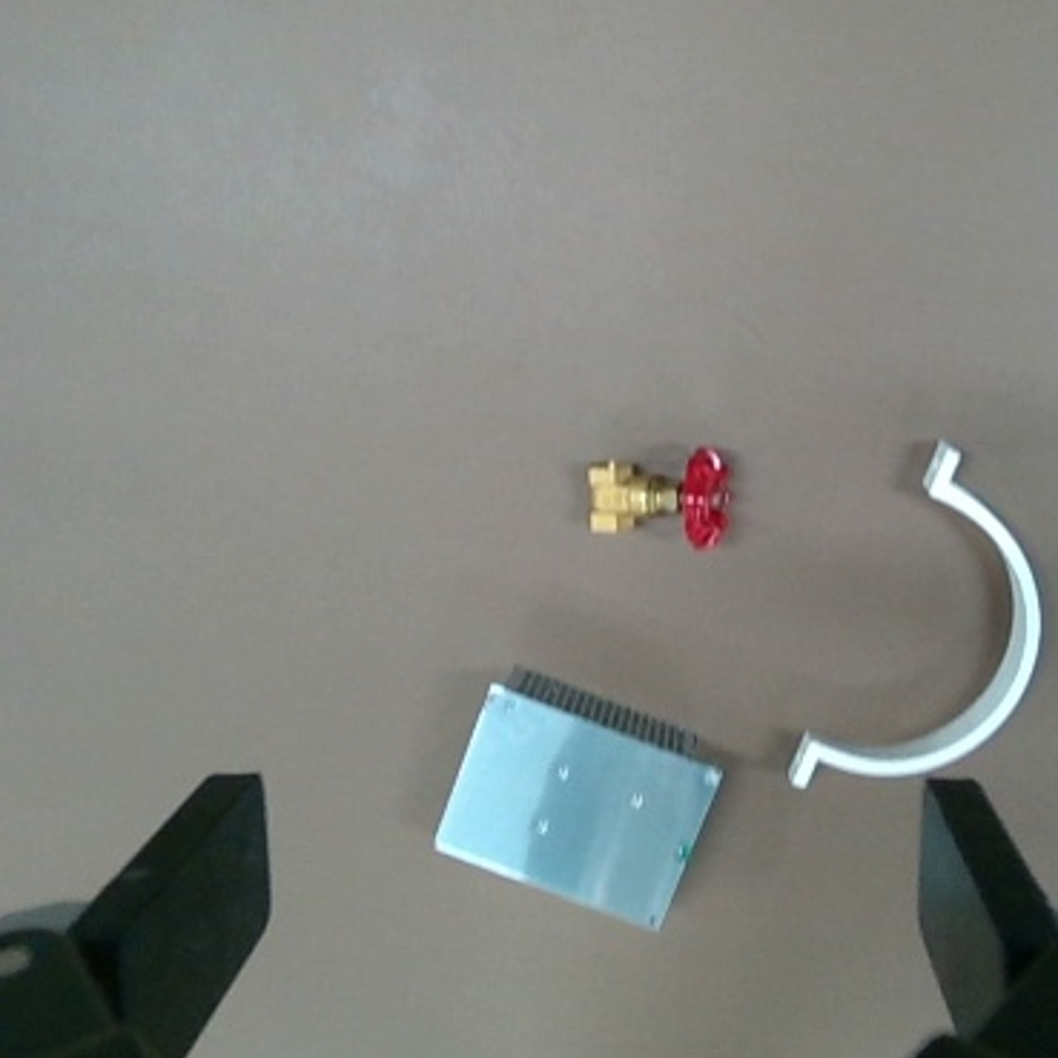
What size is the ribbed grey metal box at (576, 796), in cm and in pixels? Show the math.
True size ≈ 12.9 cm
Edges: (467, 754), (694, 842)
Size in the image = sqrt((694 - 467)^2 + (842 - 754)^2) = 243 px
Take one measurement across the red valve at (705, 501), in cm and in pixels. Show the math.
True size ≈ 5.1 cm
Edges: (705, 448), (705, 549)
Size in the image = 549 - 448 = 101 px
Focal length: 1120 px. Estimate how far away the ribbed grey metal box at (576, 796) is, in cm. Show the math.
Depth = focal length * true size / size in the image = 1120 * 12.9 / 243 = 59.5 cm
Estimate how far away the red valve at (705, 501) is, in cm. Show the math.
Depth = focal length * true size / size in the image = 1120 * 5.1 / 101 = 56.6 cm
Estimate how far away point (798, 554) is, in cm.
60.3
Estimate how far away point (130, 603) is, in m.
0.62
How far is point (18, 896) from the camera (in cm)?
64.8
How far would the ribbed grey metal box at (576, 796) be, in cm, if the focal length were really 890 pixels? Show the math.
Depth = focal length * true size / size in the image = 890 * 12.9 / 243 = 47.2 cm
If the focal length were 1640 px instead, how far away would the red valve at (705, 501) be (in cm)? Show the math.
Depth = focal length * true size / size in the image = 1640 * 5.1 / 101 = 82.8 cm
